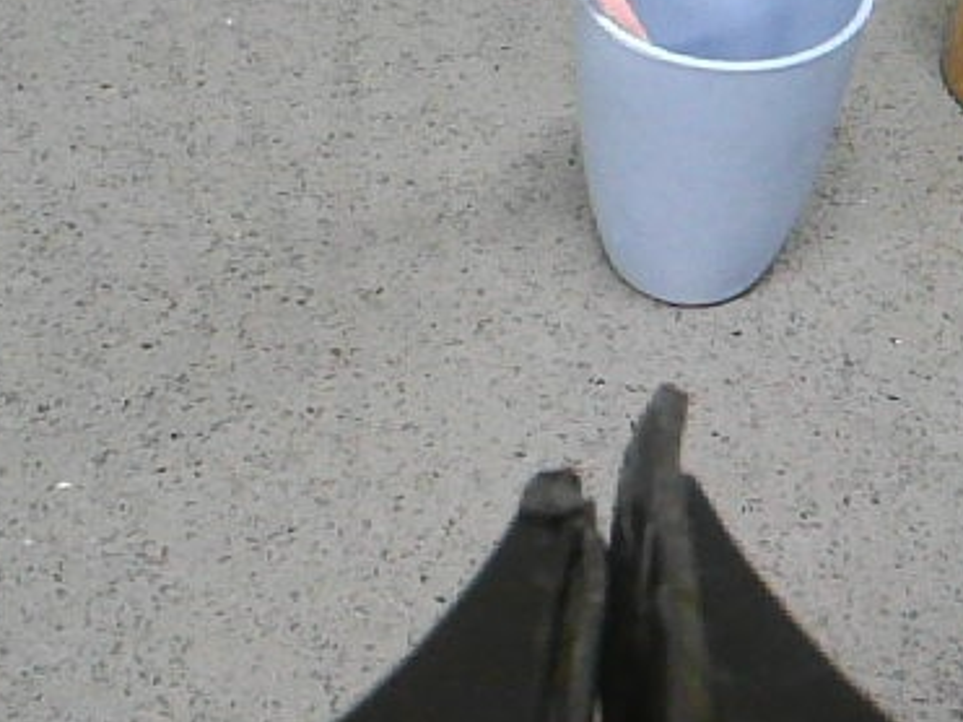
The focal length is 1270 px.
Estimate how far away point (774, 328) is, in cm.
38.7
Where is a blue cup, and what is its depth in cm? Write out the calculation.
Pixel: (717, 99)
Endpoints: (580, 96), (844, 96)
Span in pixels = 844 - 580 = 264 px
Physical span ~ 6.9 cm
Distance from the camera = focal length * physical span / span in pixels = 1270 * 6.9 / 264 = 33.2 cm
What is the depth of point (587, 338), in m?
0.382
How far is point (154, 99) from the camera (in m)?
0.443
